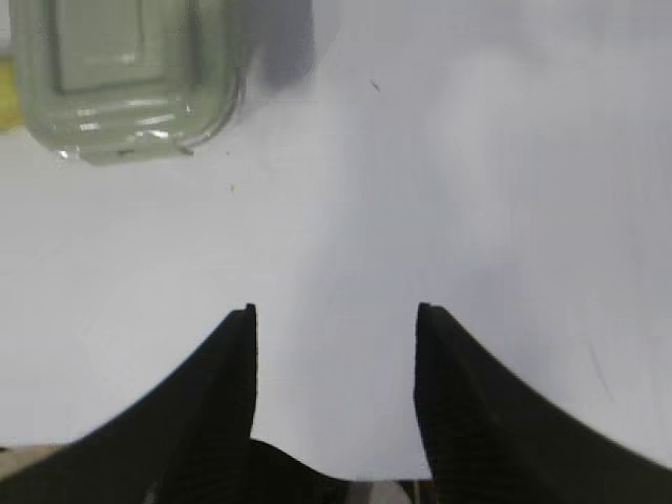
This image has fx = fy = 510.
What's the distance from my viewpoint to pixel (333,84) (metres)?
roughly 0.276 metres
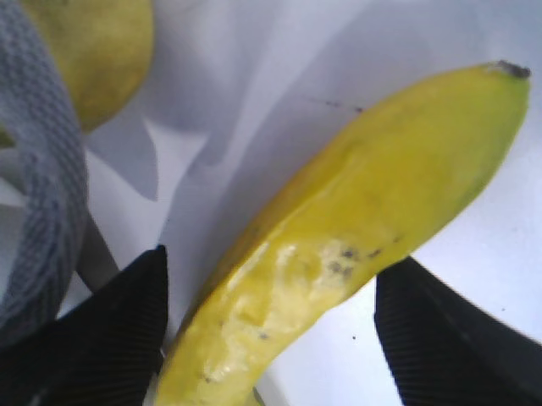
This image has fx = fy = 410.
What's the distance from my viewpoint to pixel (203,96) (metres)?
roughly 0.144 metres
